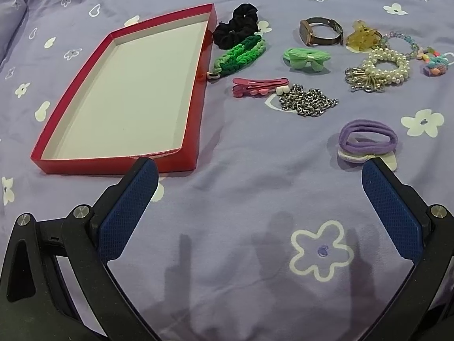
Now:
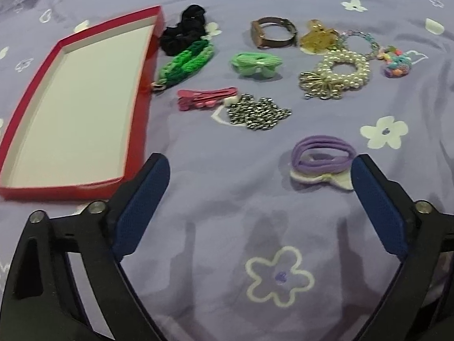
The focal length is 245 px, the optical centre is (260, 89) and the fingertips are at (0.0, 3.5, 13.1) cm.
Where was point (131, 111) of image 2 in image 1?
[189, 95]
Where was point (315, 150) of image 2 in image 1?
[361, 133]
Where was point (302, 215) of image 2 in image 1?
[347, 192]
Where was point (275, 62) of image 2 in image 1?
[324, 57]
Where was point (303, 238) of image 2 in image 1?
[347, 214]
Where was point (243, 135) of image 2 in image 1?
[294, 119]
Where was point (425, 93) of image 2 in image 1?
out of view
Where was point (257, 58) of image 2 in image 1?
[307, 53]
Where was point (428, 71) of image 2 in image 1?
out of view
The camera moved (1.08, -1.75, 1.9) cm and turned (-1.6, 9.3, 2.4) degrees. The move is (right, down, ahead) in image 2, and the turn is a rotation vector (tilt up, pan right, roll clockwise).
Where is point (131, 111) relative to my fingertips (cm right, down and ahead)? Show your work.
Same point in image 1: (189, 95)
Lens distortion: too large to triangulate
Estimated depth ~ 18.6 cm
Right of the camera ~ -10.9 cm
Down from the camera ~ 1.8 cm
From the fingertips = (right, down, depth) - fingertips = (-10.9, 1.8, 18.6) - (0.0, 3.5, 13.1) = (-10.9, -1.7, 5.5) cm
Between the fingers? no
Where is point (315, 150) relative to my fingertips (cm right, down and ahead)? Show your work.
Same point in image 1: (361, 133)
Lens distortion: small
Without the rotation = (361, 133) rotated by (1.6, -9.3, -2.4) degrees = (318, 121)
Parallax in y = 121 - 150 = -29 px
Pixels from centre = 121 - 89 = 32 px
Depth = (focal length * move down - pixels from centre * move ahead) / parallax = (245 * (-1.75) - 32 * 1.9) / (-29) = (-428.75 - 60.8) / (-29) = -489.55 / (-29) = 16.9 cm
Right of the camera ~ 4.0 cm
Down from the camera ~ 4.3 cm
From the fingertips = (right, down, depth) - fingertips = (4.0, 4.3, 16.9) - (0.0, 3.5, 13.1) = (4.0, 0.8, 3.8) cm
Between the fingers? no
